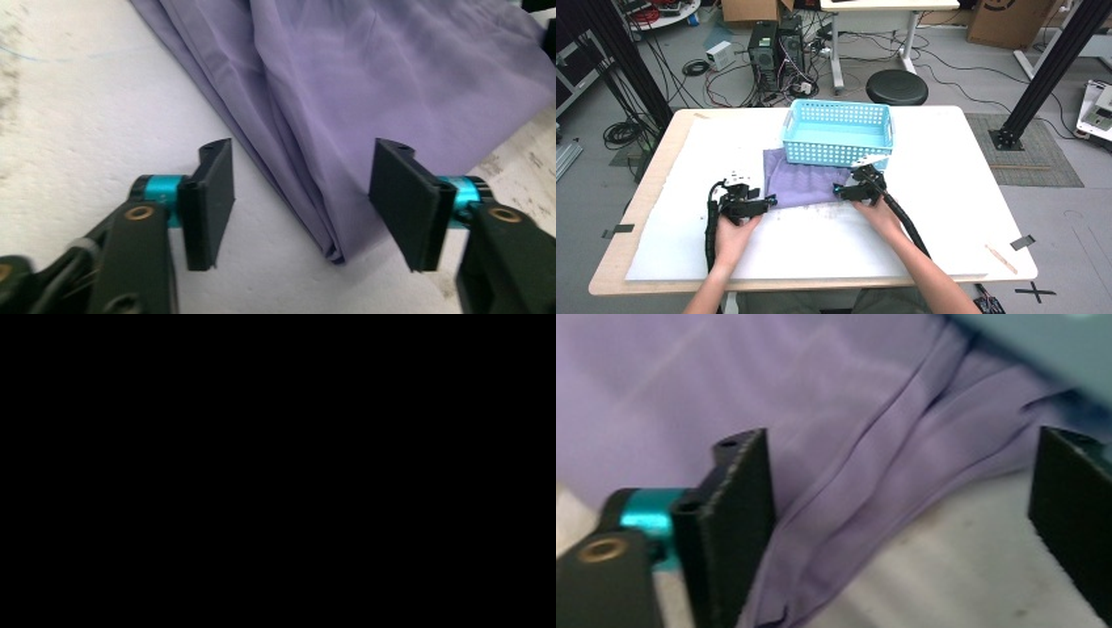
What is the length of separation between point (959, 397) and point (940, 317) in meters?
0.023

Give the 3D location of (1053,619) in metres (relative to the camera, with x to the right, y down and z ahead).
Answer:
(0.052, 0.035, 0.098)

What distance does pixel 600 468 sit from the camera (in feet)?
0.393

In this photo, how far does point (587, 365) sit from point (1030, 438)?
13.5 cm

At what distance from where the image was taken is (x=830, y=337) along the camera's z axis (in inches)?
4.67

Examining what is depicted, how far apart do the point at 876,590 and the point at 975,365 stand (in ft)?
0.201

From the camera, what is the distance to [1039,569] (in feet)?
0.342

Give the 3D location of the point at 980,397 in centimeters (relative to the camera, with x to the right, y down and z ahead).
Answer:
(3.5, -1.7, 10.0)

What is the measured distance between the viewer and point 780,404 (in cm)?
11.2

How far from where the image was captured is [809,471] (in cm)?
10.0

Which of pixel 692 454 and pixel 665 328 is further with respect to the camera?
pixel 665 328

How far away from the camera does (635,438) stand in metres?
0.121

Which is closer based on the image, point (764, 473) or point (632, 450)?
point (764, 473)

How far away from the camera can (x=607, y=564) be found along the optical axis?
0.209ft

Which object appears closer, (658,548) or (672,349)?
(658,548)

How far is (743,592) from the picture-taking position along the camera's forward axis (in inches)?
3.13

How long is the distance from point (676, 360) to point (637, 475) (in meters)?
0.038

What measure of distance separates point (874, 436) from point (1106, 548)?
0.051 meters

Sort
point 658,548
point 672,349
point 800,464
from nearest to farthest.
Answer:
1. point 658,548
2. point 800,464
3. point 672,349

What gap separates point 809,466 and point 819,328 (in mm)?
44

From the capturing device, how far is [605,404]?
132mm

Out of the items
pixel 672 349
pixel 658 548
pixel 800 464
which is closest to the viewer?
pixel 658 548

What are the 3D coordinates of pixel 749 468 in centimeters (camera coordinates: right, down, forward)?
(-1.6, 0.0, 8.5)
